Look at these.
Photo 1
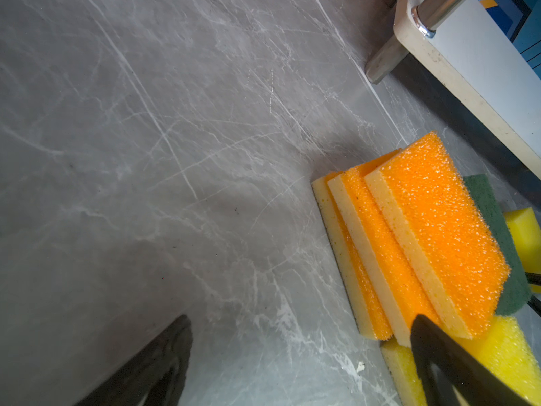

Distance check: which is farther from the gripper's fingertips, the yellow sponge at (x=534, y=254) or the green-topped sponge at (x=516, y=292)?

yellow sponge

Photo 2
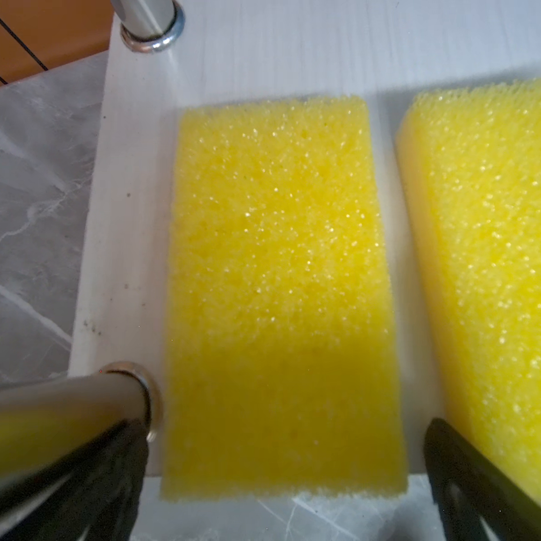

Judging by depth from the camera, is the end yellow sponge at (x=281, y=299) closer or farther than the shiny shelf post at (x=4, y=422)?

farther

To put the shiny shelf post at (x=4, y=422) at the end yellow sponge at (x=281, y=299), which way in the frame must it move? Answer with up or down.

up

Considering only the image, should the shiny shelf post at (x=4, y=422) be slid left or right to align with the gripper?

right

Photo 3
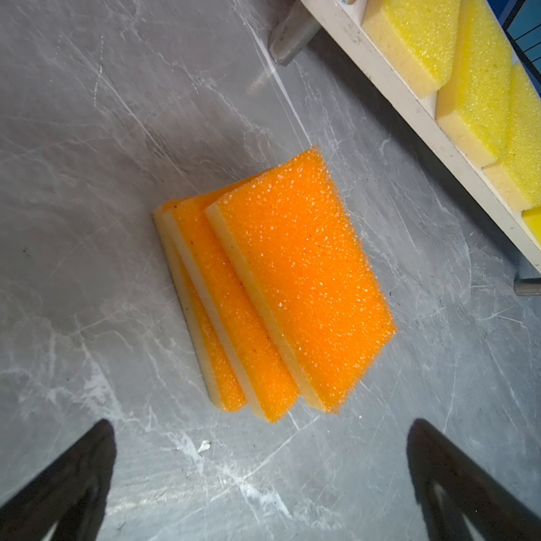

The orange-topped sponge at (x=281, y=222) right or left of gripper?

right

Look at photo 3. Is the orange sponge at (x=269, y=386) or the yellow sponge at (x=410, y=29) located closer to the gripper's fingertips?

orange sponge

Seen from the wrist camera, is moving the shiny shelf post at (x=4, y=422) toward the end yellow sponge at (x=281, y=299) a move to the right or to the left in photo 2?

right

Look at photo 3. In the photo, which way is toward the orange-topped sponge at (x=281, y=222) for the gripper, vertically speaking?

up

